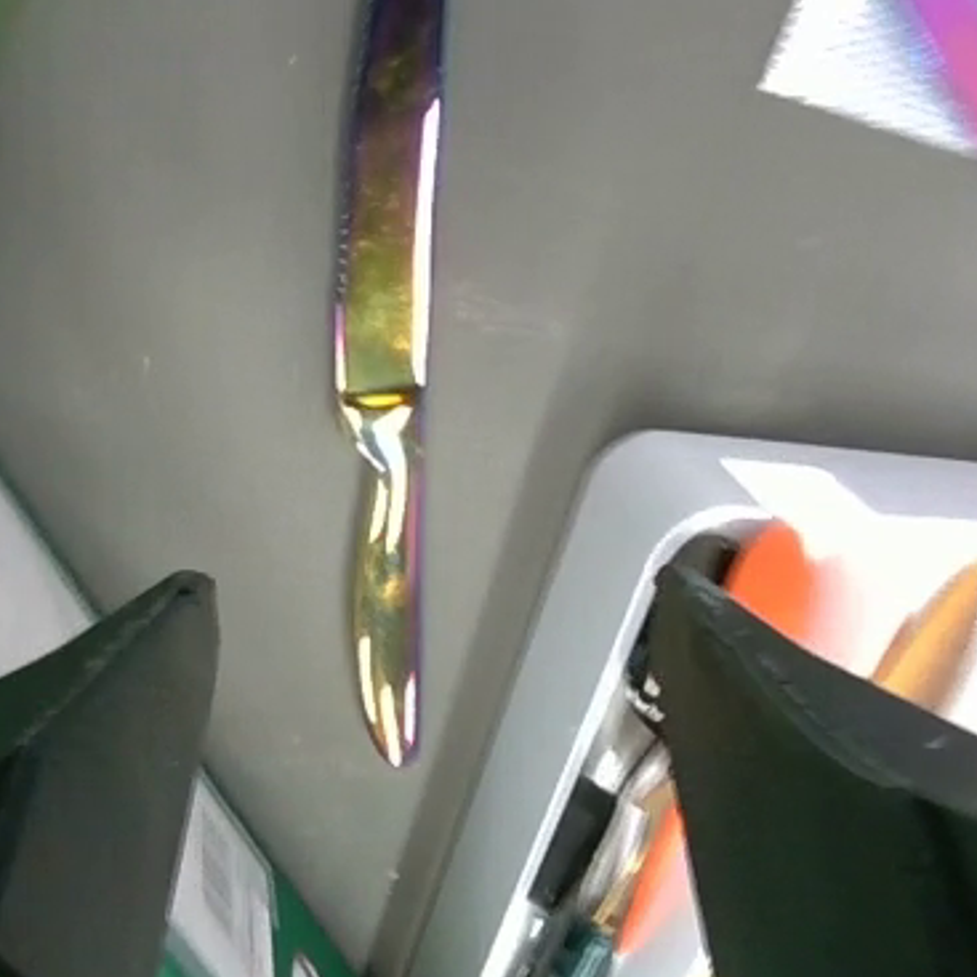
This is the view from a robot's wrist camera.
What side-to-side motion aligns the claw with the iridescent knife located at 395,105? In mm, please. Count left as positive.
7
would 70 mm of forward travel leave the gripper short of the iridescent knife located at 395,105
yes
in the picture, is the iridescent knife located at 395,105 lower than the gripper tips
no
